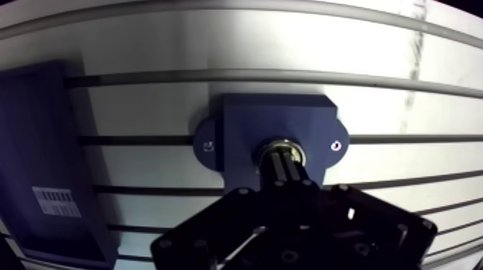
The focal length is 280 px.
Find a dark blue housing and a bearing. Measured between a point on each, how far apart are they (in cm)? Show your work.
Dark blue housing: at (277, 122), depth ≈ 17.6 cm
Bearing: at (300, 149), depth ≈ 17.8 cm
Gap across the image ≈ 2.3 cm
Depth gap = 17.8 - 17.6 = 0.2 cm
Distance = √(gap across the image² + depth gap²) = √(2.3² + 0.2²) = 2.3 cm
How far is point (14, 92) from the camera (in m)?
0.176
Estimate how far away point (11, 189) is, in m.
0.221
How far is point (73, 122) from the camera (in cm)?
19.7
